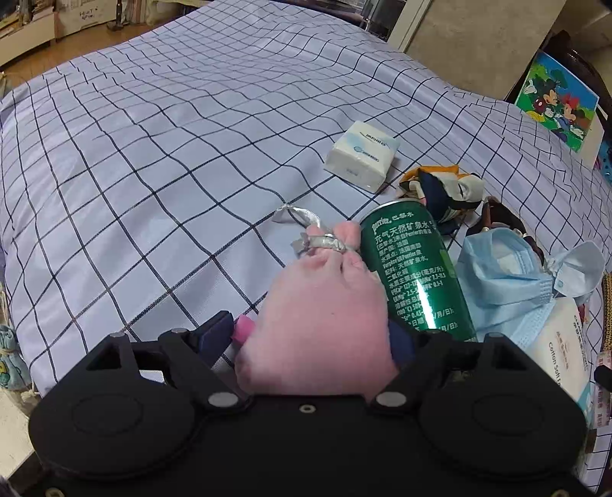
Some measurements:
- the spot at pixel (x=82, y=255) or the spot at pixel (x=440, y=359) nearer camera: the spot at pixel (x=440, y=359)
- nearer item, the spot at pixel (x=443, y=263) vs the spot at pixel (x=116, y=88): the spot at pixel (x=443, y=263)
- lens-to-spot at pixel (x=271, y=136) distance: 0.265 m
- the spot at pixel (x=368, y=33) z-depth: 0.557 m
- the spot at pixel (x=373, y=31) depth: 0.946 m
